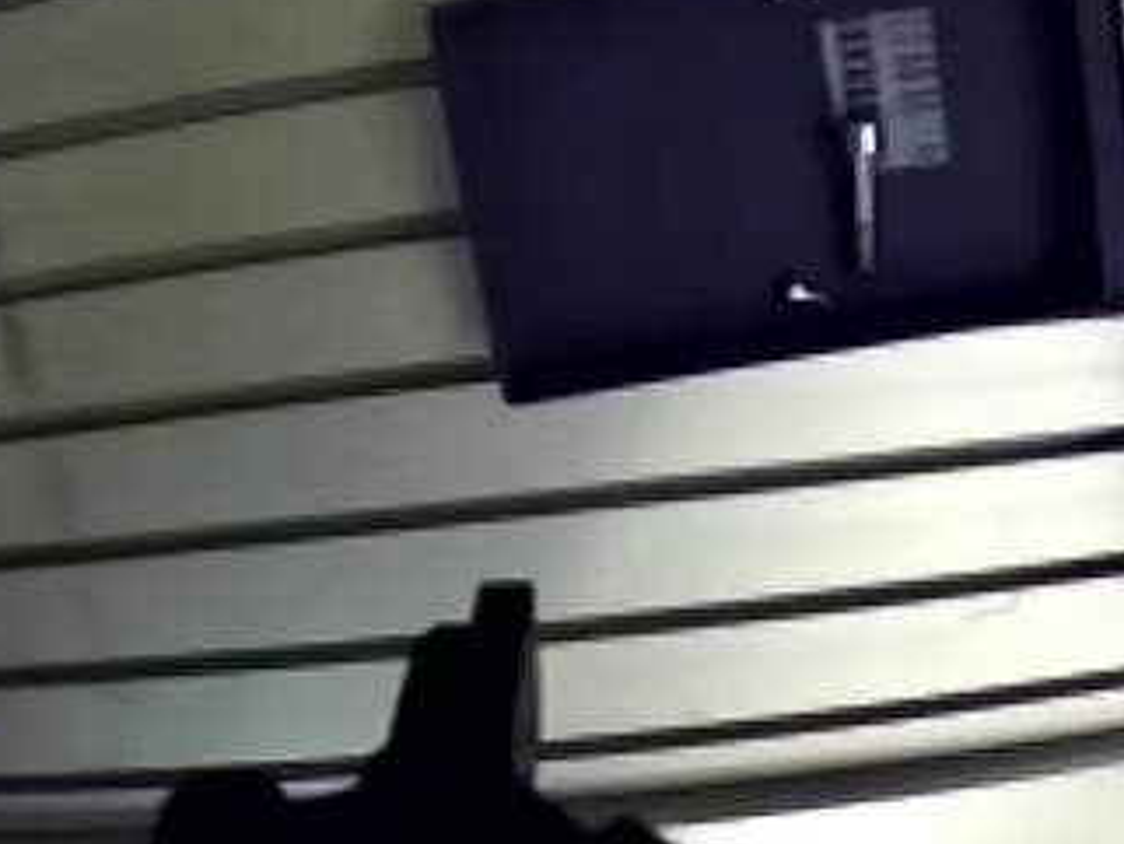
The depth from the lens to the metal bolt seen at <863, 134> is 399 millimeters.
